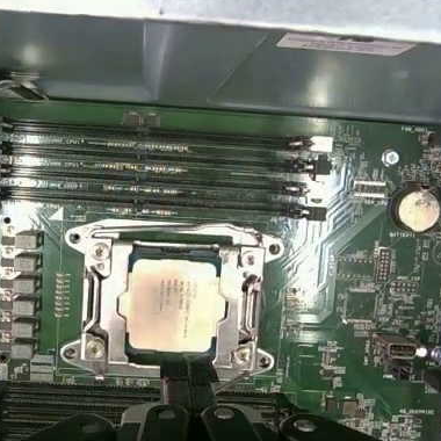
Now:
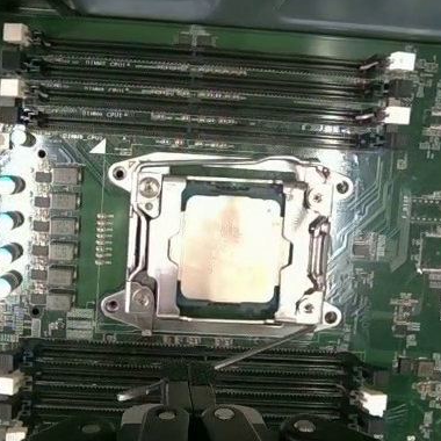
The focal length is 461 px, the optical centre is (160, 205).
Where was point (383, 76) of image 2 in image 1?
[307, 153]
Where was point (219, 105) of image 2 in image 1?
[163, 177]
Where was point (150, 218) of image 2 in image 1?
[102, 278]
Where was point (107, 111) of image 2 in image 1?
[64, 183]
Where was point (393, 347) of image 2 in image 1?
[322, 388]
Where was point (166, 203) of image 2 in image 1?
[116, 265]
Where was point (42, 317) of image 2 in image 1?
[8, 362]
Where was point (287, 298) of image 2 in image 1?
[223, 348]
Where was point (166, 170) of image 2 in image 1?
[116, 235]
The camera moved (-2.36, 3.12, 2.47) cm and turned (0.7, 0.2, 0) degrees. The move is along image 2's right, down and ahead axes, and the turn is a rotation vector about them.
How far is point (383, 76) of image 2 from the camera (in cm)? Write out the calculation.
Match in image 1: (307, 153)
Lens distortion: small
Without the rotation = (307, 153) rotated by (-0.7, -0.2, 0) degrees = (305, 159)
Disparity in y = 159 - 76 = 83 px
Pixels from centre = 159 - 205 = -46 px
Depth = (focal length * move down - pixels from centre * move ahead) / disparity = (461 * 3.12 - (-46) * 2.47) / 83 = (1438.32 - (-113.62)) / 83 = 1551.94 / 83 = 18.7 cm
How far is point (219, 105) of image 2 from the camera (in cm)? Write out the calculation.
Match in image 1: (163, 177)
Lens distortion: small
Without the rotation = (163, 177) rotated by (-0.7, -0.2, 0) degrees = (161, 183)
Disparity in y = 183 - 105 = 78 px
Pixels from centre = 183 - 205 = -22 px
Depth = (focal length * move down - pixels from centre * move ahead) / disparity = (461 * 3.12 - (-22) * 2.47) / 78 = (1438.32 - (-54.34)) / 78 = 1492.66 / 78 = 19.1 cm
